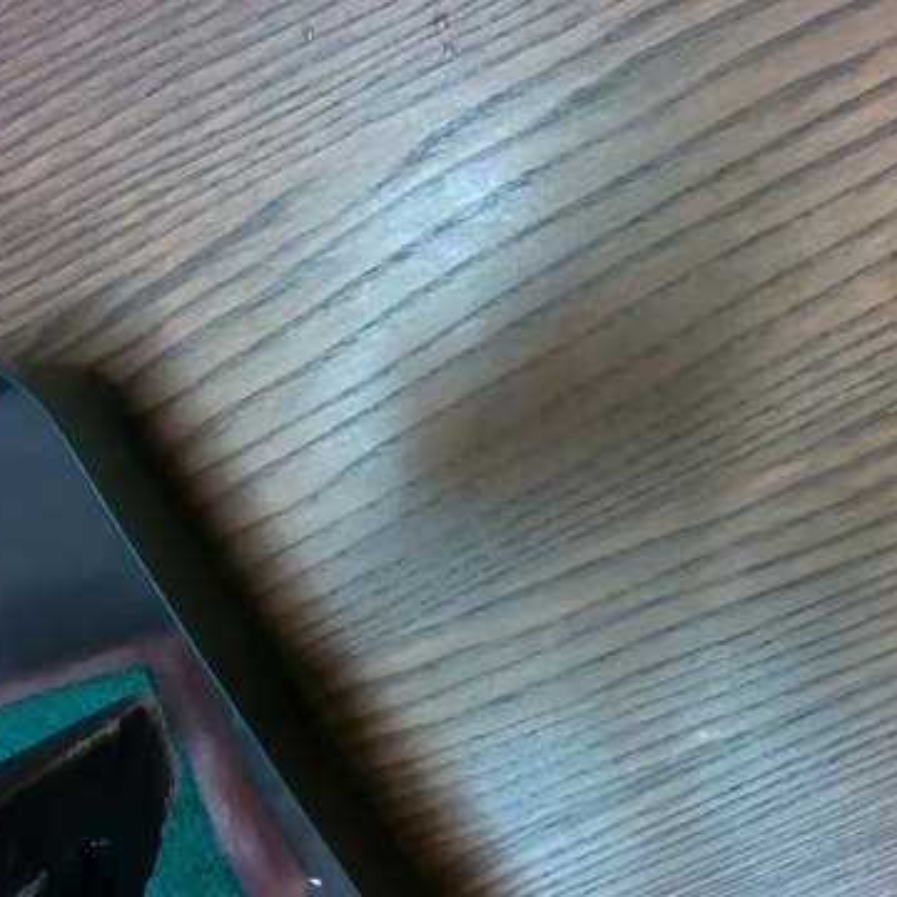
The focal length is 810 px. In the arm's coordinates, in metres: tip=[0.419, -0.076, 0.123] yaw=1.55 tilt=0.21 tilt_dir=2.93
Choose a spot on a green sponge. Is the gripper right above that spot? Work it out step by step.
Green sponge: pixel (193, 843)
Where the gripper would land: (536, 473)
Error right in the picture ≈ -0.094 m
Error up in the picture ≈ -0.098 m
Picture right, in the arm's axes = (cos(yaw), sin(yaw)) = (cos(1.55), sin(1.55)) = (0.021, 1.000)
Picture up, in the arm's axes = (-sin(yaw), cos(yaw)) = (-1.000, 0.021)
Move = error right * picture right + error up * picture up = -0.094 * (0.021, 1.000) + (-0.098) * (-1.000, 0.021) = (0.096, -0.096) m
New position = tip + move = (0.419, -0.076) + (0.096, -0.096) = (0.515, -0.172) m
Length of the move = sqrt(0.096^2 + (-0.096)^2) = 0.136 m
Lined up (within 0.02 m)? 0.136 >= 0.02, so no
